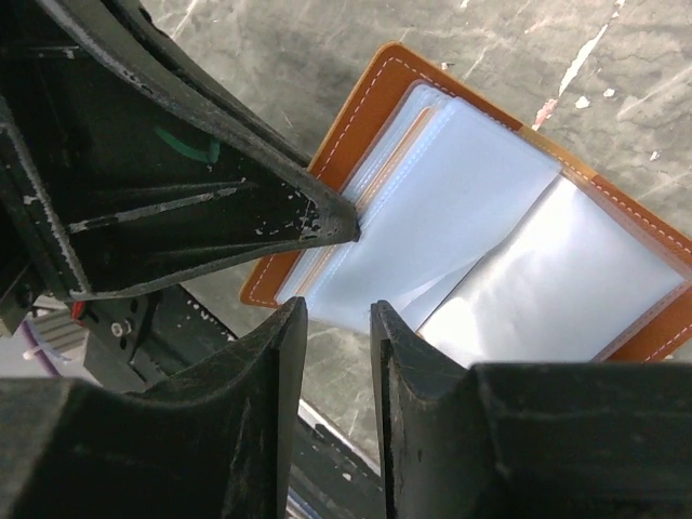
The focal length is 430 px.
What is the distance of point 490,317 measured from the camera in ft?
0.54

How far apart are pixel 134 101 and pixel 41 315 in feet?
1.12

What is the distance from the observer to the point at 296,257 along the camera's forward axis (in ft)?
0.49

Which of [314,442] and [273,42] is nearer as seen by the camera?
[273,42]

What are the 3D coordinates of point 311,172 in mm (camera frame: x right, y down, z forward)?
(-13, -26, 131)

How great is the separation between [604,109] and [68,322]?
38.1cm

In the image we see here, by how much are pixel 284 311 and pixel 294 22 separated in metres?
0.14

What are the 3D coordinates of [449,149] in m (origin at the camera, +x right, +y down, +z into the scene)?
(0.028, -0.032, 0.127)

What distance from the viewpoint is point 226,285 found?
253mm

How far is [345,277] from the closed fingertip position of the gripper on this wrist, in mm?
10

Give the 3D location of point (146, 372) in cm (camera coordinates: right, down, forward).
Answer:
(-14.6, 8.1, 29.6)

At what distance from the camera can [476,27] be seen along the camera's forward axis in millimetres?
163

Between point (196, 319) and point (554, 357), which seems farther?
point (196, 319)

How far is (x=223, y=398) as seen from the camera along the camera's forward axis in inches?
2.54

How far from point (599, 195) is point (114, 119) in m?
0.15

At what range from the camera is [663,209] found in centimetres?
14.8

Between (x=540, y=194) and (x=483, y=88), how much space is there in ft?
0.17

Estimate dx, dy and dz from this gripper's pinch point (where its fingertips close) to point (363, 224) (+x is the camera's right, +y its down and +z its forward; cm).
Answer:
(0.6, -2.7, -0.9)

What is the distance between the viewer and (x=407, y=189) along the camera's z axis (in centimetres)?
13.3

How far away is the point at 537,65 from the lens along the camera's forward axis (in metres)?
0.16

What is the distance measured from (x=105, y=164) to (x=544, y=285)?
0.14 meters

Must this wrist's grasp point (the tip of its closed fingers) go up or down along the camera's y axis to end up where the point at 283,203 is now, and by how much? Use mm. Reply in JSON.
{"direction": "up", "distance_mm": 33}

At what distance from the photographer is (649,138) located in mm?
146

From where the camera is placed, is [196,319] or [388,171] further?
[196,319]

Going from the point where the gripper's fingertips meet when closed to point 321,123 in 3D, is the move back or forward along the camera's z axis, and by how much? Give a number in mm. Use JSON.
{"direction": "forward", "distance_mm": 52}

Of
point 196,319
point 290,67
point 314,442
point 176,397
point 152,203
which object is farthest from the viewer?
point 196,319

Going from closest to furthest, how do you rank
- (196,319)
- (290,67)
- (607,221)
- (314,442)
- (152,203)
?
1. (152,203)
2. (607,221)
3. (290,67)
4. (314,442)
5. (196,319)
